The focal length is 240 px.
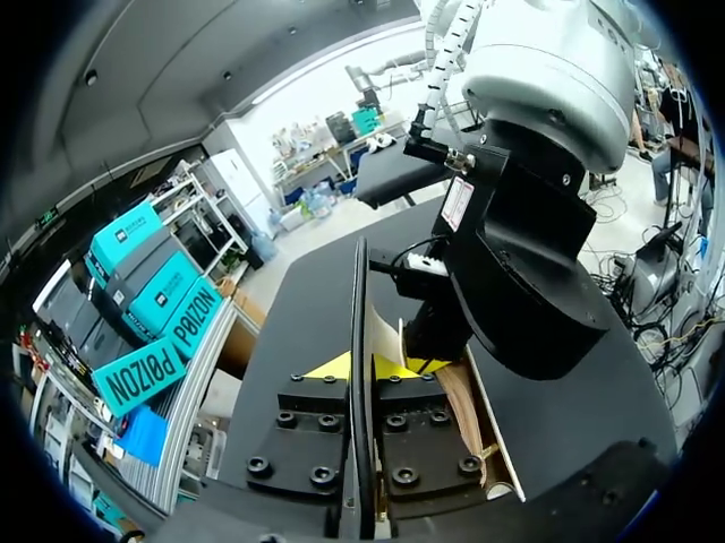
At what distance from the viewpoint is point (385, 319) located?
1.354 ft

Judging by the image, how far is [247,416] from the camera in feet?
1.20

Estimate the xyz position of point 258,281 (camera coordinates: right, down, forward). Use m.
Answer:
(-1.446, 0.162, 3.147)

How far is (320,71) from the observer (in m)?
3.63

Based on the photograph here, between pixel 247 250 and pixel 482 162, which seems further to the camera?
pixel 247 250

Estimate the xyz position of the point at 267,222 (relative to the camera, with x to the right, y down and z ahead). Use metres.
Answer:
(-1.765, -0.887, 4.201)

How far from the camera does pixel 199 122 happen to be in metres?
3.38

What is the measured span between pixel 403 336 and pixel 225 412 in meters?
1.28

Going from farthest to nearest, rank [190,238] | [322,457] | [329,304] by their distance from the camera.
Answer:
[190,238]
[329,304]
[322,457]

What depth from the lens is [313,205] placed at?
3.86 m

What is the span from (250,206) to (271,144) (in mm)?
1738

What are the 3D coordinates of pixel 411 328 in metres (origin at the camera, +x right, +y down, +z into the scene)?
(0.037, 0.044, 0.173)

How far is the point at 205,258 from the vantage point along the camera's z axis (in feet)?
9.23

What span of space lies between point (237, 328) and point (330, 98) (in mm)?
4835

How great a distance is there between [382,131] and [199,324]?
4360 mm

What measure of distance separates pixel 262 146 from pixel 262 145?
0.03m

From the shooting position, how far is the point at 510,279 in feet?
0.21

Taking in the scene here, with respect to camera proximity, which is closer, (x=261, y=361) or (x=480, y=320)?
(x=480, y=320)

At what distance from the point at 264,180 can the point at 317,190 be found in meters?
1.38

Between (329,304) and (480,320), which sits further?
(329,304)

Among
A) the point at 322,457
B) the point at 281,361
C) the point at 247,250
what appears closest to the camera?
the point at 322,457

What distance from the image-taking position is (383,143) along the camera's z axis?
1.84 metres

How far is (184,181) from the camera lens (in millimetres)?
2662
